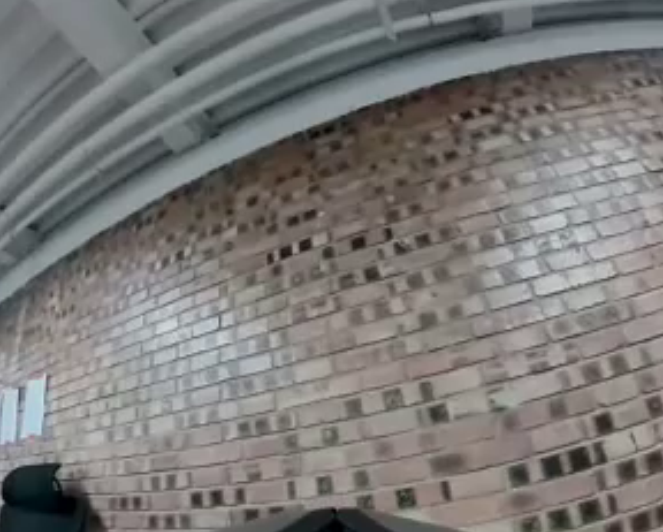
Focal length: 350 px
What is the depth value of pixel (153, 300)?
122.7 cm.
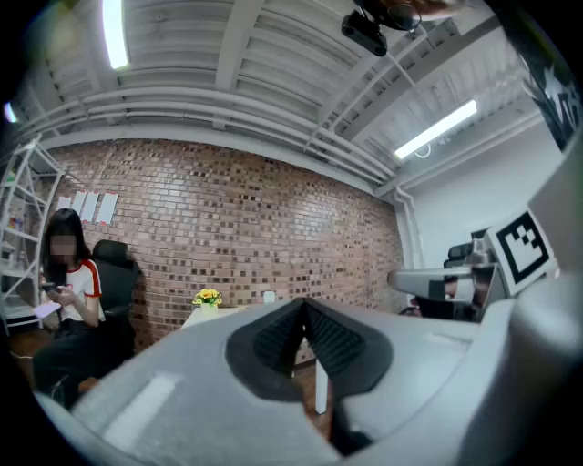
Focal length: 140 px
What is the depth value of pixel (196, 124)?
114.3 cm.
